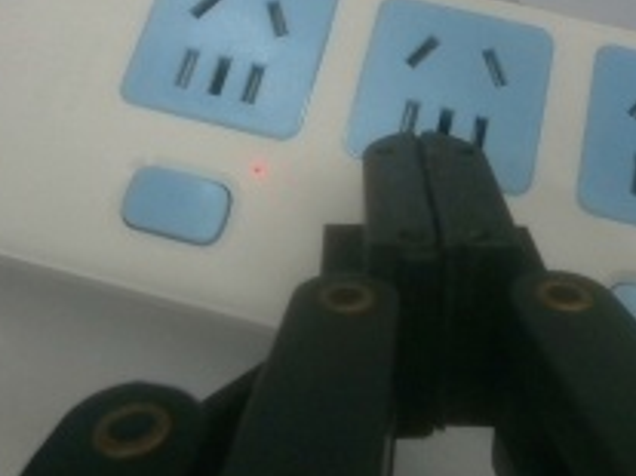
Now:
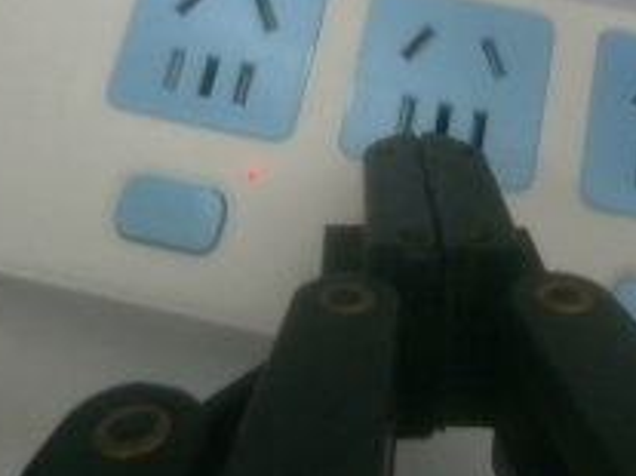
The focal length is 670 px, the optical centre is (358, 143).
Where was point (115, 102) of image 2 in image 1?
[127, 98]
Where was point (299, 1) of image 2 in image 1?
[309, 9]
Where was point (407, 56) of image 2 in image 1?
[411, 63]
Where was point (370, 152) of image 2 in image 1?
[371, 150]
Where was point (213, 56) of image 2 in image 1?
[225, 57]
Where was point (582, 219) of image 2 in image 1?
[579, 223]
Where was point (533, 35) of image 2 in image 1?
[533, 47]
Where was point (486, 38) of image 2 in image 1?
[488, 49]
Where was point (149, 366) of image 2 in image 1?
[144, 368]
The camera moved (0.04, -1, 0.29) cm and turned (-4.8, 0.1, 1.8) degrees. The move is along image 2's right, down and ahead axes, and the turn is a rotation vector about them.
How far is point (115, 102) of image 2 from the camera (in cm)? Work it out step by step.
Same point in image 1: (127, 98)
Lens distortion: small
Without the rotation = (127, 98) rotated by (4.8, -0.1, -1.8) degrees = (121, 49)
Parallax in y = 49 - 102 = -53 px
Pixels from centre = 49 - 143 = -94 px
Depth = (focal length · move down - pixels from centre · move ahead) / parallax = (670 · (-1) - (-94) · 0.29) / (-53) = (-670 - (-27.26)) / (-53) = -642.74 / (-53) = 12.1 cm
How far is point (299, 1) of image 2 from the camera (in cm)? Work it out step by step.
Same point in image 1: (309, 9)
Lens distortion: small
Without the rotation = (309, 9) rotated by (4.8, -0.1, -1.8) degrees = (302, -49)
Parallax in y = -49 - 1 = -50 px
Pixels from centre = -49 - 143 = -192 px
Depth = (focal length · move down - pixels from centre · move ahead) / parallax = (670 · (-1) - (-192) · 0.29) / (-50) = (-670 - (-55.68)) / (-50) = -614.32 / (-50) = 12.3 cm
